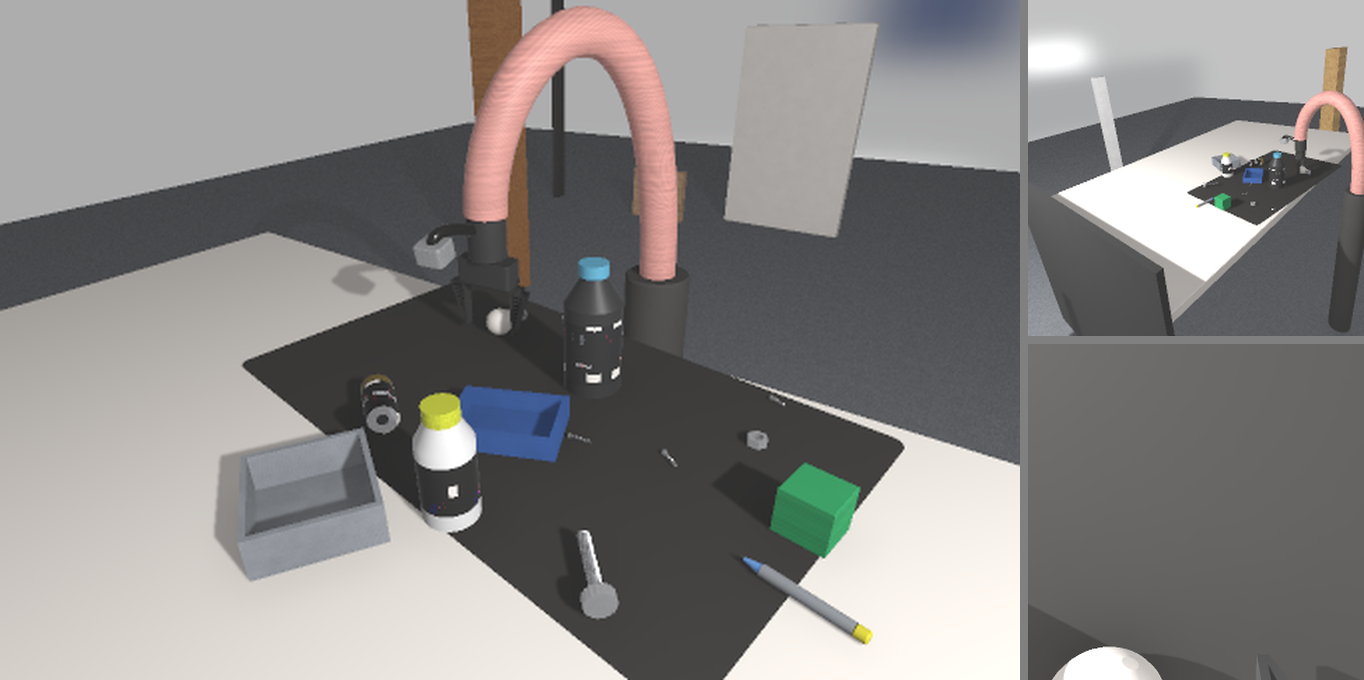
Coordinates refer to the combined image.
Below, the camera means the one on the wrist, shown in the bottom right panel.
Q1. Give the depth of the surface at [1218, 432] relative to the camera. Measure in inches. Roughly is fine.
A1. 5 inches.

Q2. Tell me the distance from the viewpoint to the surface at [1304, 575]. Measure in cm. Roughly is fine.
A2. 13 centimetres.

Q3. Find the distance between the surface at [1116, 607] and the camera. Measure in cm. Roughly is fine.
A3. 13 centimetres.

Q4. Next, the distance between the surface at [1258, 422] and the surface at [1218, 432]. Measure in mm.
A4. 11 millimetres.

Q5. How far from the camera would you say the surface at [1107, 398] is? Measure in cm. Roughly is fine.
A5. 12 centimetres.

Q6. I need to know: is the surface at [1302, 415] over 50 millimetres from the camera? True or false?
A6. True.

